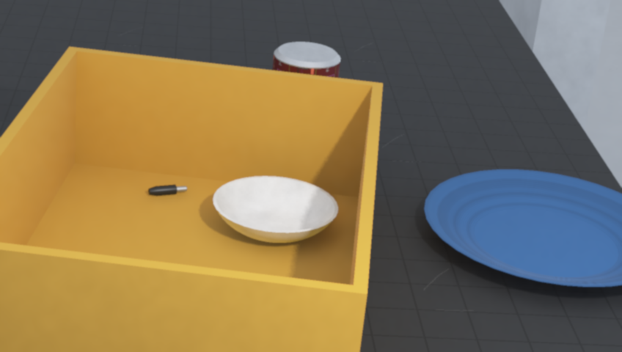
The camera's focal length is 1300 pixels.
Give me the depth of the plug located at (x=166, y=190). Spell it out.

One hundred twenty-two centimetres

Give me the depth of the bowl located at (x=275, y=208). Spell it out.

One hundred twenty-one centimetres

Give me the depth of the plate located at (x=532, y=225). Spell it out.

One hundred twenty-four centimetres

